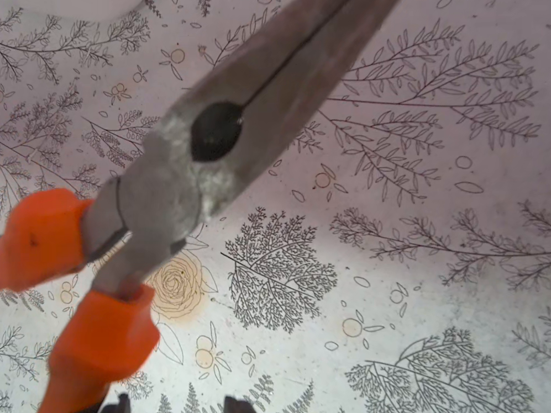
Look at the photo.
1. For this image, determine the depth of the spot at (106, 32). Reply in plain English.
Measured from the camera, the spot at (106, 32) is 8.8 in away.
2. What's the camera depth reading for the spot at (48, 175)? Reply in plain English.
The estimated depth of the spot at (48, 175) from the camera is 8.8 in.
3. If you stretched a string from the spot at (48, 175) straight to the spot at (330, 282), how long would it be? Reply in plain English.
The Euclidean distance from the spot at (48, 175) to the spot at (330, 282) measures 7.4 in.
